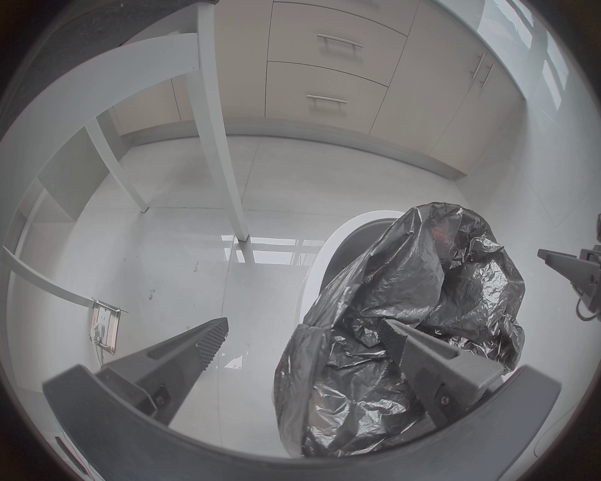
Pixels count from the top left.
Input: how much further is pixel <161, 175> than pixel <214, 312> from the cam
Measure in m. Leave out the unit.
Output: 0.175
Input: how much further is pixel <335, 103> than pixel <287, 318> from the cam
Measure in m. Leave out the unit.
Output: 0.181
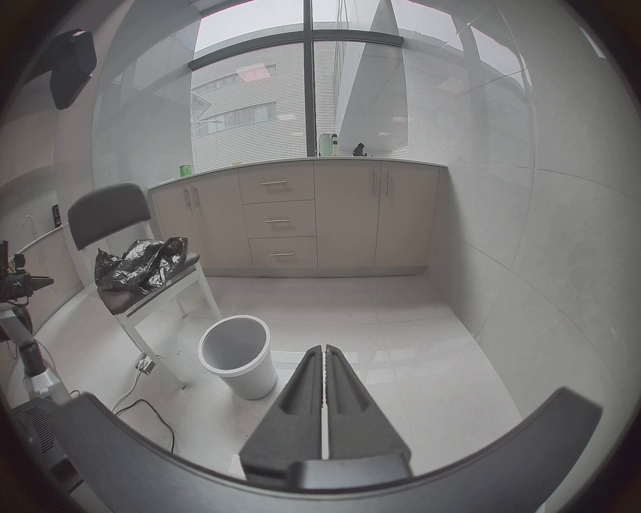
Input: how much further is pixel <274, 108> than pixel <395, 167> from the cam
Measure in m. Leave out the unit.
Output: 0.268
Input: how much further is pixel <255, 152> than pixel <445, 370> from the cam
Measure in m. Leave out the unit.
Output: 0.764
